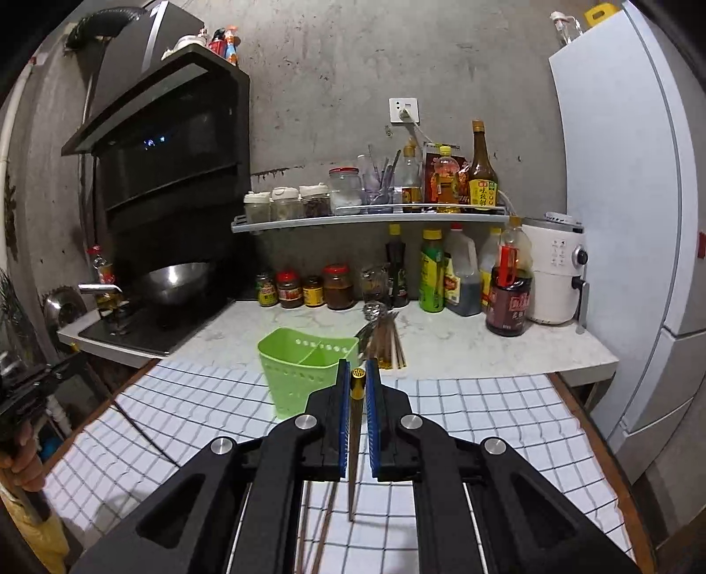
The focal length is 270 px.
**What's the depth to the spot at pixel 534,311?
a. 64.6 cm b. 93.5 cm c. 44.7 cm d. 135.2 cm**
a

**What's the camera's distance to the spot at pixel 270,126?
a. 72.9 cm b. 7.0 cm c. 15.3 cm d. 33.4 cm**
a

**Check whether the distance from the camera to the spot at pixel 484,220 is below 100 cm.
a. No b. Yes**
b

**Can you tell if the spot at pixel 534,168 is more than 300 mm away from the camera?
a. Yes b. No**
a

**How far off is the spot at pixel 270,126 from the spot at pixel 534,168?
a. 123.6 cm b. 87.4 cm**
b

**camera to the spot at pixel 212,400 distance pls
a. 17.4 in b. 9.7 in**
a

